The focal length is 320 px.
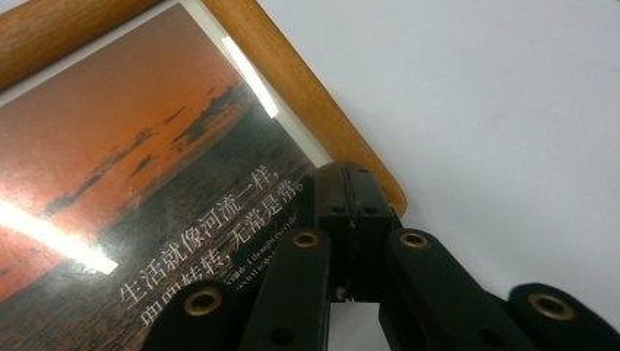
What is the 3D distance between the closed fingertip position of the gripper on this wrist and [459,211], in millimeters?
60

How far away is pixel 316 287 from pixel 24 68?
11.1cm

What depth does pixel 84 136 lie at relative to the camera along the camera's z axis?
0.307 feet

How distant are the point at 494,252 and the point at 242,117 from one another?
110 millimetres

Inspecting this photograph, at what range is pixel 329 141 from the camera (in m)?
0.119

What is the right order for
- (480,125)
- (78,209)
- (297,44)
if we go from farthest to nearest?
(297,44) → (480,125) → (78,209)

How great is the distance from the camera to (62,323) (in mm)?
85

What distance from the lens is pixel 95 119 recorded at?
9.5cm

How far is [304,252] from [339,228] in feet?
0.045

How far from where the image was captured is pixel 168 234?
0.307 feet

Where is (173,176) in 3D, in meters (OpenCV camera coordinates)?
(-0.042, 0.000, 0.097)

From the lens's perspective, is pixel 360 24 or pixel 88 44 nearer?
pixel 88 44

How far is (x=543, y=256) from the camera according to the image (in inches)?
4.84

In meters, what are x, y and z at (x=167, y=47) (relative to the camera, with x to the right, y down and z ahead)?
(-0.048, -0.043, 0.106)

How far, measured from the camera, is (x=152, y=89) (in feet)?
0.332

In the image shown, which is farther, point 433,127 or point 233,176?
point 433,127

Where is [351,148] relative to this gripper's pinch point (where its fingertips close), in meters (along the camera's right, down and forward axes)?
(0.007, -0.017, 0.007)

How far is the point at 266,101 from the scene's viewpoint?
11.4cm

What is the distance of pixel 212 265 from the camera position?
9.5cm

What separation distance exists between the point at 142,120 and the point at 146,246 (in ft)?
0.127

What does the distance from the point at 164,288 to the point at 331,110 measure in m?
0.078

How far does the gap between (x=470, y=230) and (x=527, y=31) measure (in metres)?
0.137

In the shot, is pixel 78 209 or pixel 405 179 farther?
pixel 405 179

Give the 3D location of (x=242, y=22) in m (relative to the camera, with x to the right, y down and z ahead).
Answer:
(-0.023, -0.052, 0.108)

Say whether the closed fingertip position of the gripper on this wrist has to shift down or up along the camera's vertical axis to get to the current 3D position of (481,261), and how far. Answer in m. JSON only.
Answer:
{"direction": "down", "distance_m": 0.027}

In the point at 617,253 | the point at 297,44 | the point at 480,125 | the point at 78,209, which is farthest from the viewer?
the point at 297,44

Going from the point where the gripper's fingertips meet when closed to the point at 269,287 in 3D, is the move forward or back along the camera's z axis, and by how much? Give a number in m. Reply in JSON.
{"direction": "back", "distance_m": 0.057}
